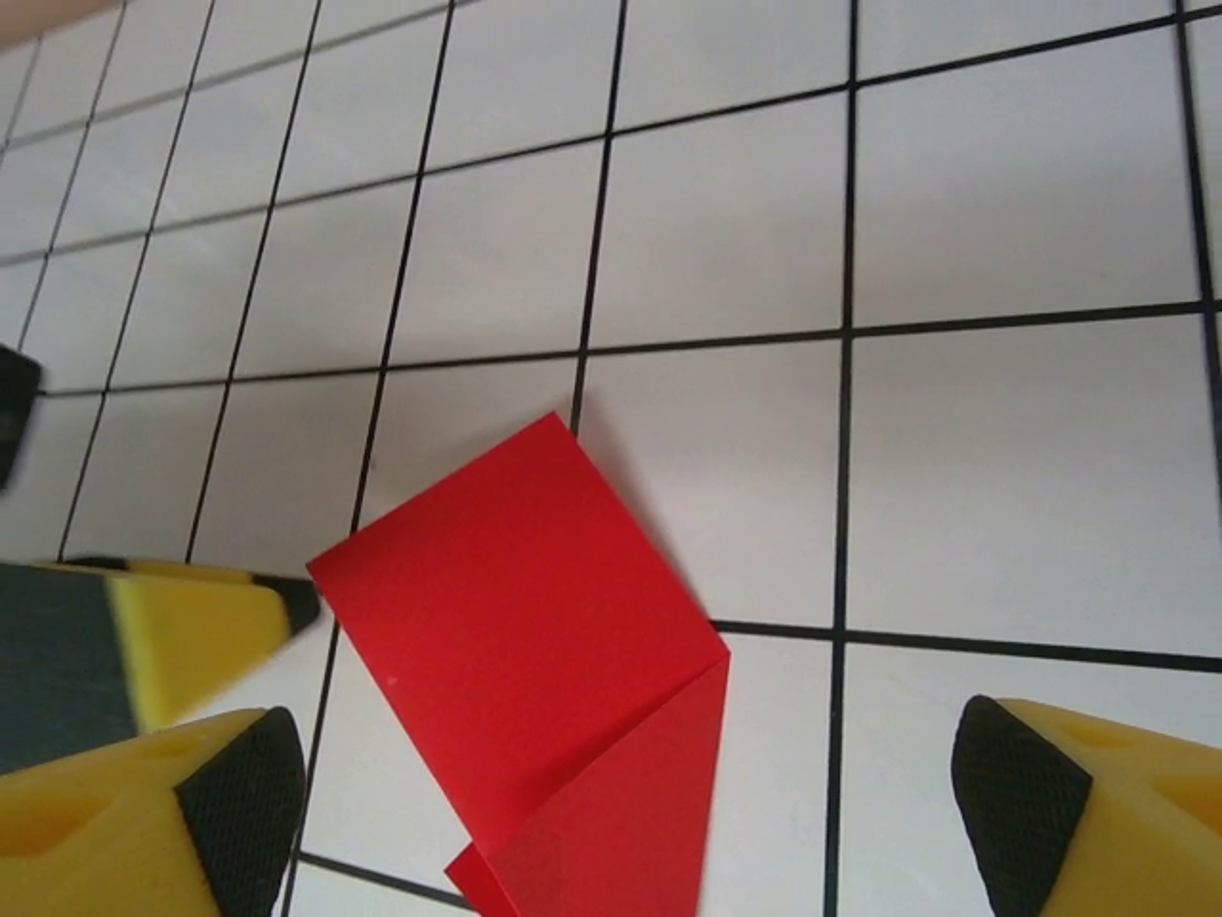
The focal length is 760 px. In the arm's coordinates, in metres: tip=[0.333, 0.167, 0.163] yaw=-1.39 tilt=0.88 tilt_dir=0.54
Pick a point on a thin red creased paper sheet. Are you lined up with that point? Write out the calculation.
Thin red creased paper sheet: pixel (548, 667)
Going straight down, the gripper lands at: (829, 737)
Offset right in the image ≈ -0.082 m
Offset up in the image ≈ 0.022 m
Image right, in the arm's axes = (cos(yaw), sin(yaw)) = (cos(-1.39), sin(-1.39)) = (0.180, -0.984)
Image up, in the arm's axes = (-sin(yaw), cos(yaw)) = (0.984, 0.180)
Move = offset right × image right + offset up × image up = -0.082 × (0.180, -0.984) + 0.022 × (0.984, 0.180) = (0.007, 0.085) m
Target = tip + move = (0.333, 0.167) + (0.007, 0.085) = (0.340, 0.252) m
Distance to move = √(0.007² + 0.085²) = 0.085 m
Lined up (within 0.02 m)? 0.085 ≥ 0.02, so no
